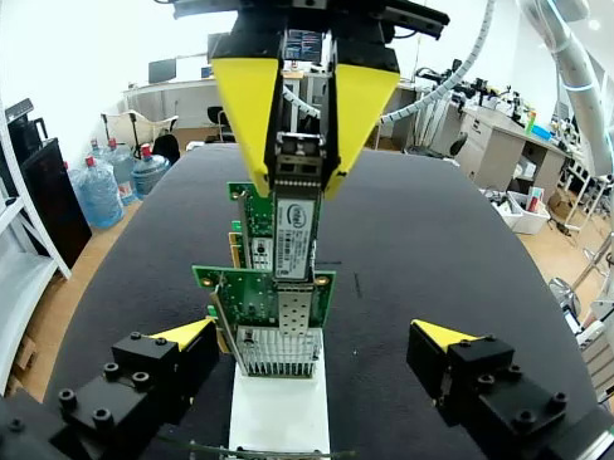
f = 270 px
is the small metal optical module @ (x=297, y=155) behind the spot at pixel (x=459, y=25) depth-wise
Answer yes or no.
no
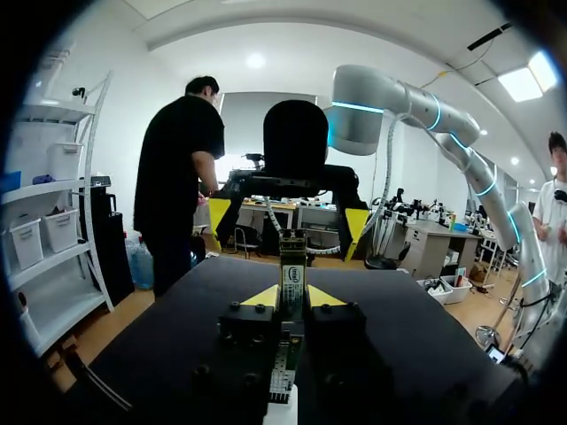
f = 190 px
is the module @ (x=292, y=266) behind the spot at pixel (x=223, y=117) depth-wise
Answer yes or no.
no
